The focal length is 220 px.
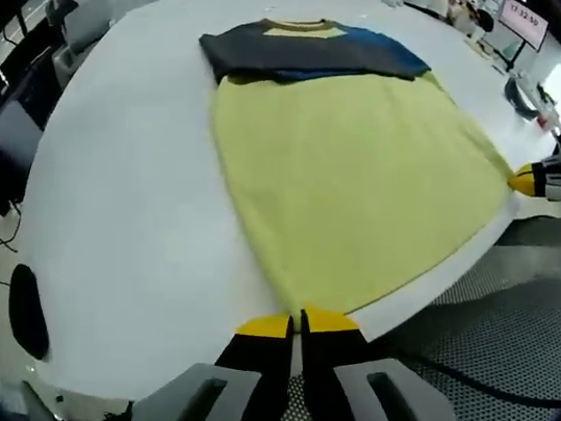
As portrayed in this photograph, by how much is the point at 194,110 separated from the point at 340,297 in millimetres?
208

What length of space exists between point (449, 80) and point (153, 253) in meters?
0.53

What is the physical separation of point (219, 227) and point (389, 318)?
13.8cm

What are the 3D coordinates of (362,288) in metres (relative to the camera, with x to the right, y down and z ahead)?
(0.056, 0.054, 0.138)

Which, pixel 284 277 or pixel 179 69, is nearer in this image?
pixel 284 277

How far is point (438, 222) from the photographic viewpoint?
160 mm

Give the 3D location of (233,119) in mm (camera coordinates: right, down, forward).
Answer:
(-43, -83, 185)

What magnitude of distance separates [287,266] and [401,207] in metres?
0.10

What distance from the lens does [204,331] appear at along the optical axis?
0.12m

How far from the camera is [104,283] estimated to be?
0.13 m

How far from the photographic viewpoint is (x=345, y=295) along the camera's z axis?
136mm

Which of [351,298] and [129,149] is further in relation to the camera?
[129,149]

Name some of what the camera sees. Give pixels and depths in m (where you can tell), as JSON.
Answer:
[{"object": "black cable", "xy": [467, 379]}, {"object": "garment", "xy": [353, 183], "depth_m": 0.167}, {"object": "small lit screen", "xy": [523, 16]}]

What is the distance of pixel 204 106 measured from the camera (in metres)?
0.19

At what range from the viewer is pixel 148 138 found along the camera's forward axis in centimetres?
17.6

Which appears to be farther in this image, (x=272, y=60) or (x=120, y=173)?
(x=272, y=60)

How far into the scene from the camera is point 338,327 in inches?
3.34

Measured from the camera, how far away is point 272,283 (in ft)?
0.45
